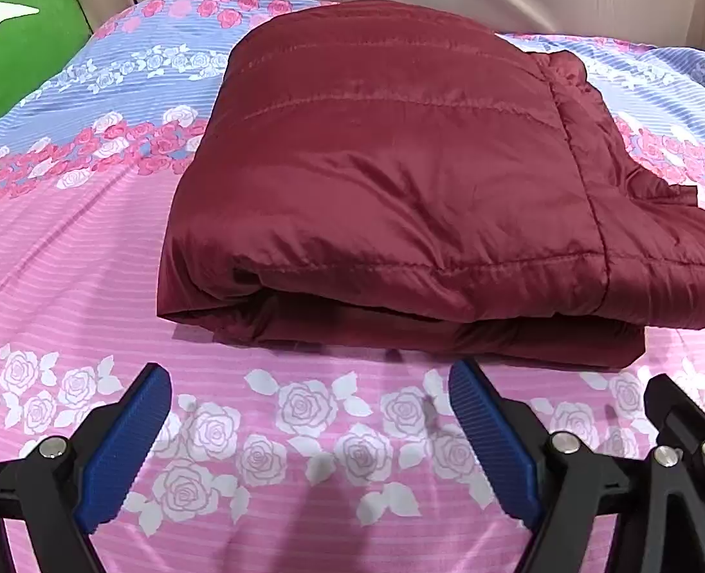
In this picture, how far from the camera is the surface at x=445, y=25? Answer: The camera sees the surface at x=445, y=25 at a depth of 19.5cm.
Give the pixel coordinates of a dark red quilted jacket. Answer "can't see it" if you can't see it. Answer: x=413, y=170
